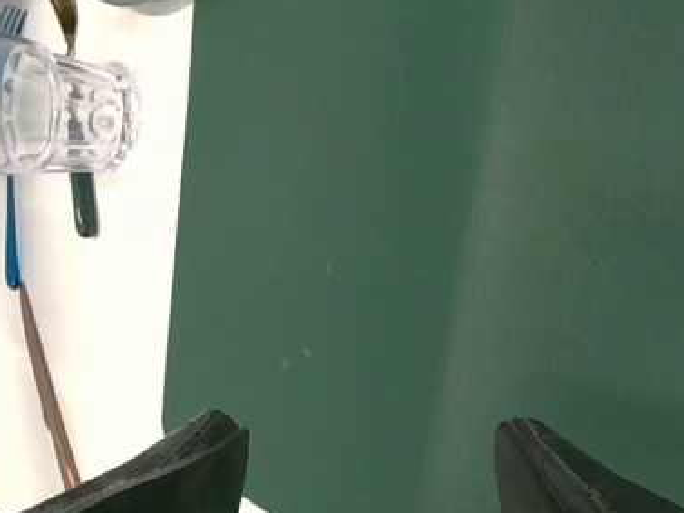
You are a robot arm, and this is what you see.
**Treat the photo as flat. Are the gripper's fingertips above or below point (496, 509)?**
The gripper's fingertips appear above point (496, 509) in the photo.

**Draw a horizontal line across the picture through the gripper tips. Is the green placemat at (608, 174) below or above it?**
In the picture, the green placemat at (608, 174) is above the gripper tips.

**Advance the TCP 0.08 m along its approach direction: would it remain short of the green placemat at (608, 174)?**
Yes

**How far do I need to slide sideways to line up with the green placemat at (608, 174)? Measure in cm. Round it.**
8 cm to the right to line up with the green placemat at (608, 174).

